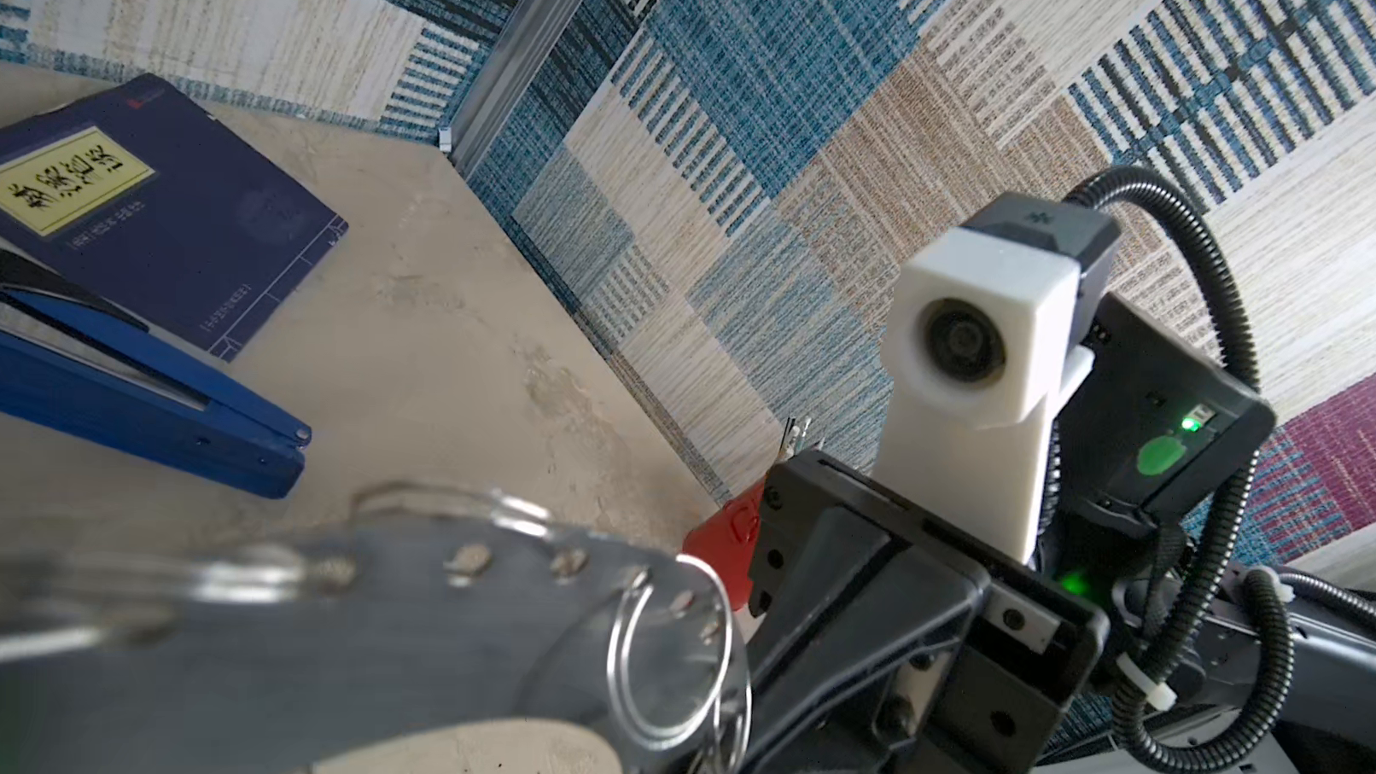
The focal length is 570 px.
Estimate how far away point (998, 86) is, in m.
0.528
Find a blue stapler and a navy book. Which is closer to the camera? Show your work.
Blue stapler: at (70, 366), depth ≈ 25.8 cm
Navy book: at (121, 189), depth ≈ 33.6 cm
Comparison: 25.8 < 33.6
Closer: blue stapler
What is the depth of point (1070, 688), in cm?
15.0
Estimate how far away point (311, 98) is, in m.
0.526
